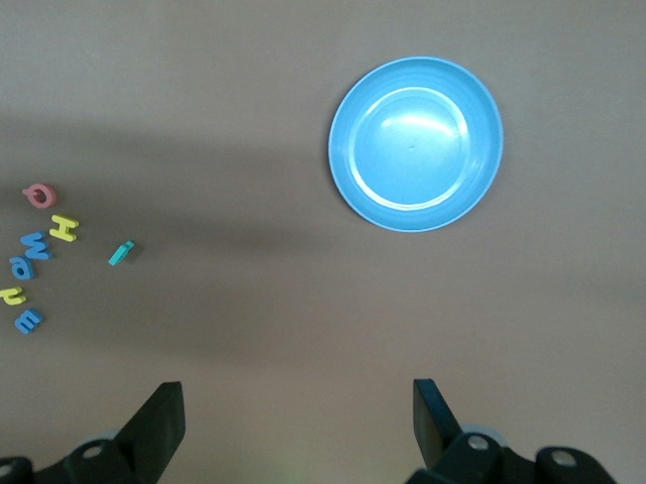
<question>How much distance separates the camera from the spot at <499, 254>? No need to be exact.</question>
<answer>The camera is 50 cm from the spot at <499, 254>.</answer>
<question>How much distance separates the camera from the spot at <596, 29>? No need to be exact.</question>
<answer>The camera is 42 cm from the spot at <596, 29>.</answer>
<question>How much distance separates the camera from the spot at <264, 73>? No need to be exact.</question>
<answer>The camera is 45 cm from the spot at <264, 73>.</answer>
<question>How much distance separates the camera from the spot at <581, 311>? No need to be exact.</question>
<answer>The camera is 52 cm from the spot at <581, 311>.</answer>
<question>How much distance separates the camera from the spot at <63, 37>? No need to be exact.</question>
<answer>The camera is 45 cm from the spot at <63, 37>.</answer>
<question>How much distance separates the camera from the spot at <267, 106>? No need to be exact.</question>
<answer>The camera is 46 cm from the spot at <267, 106>.</answer>
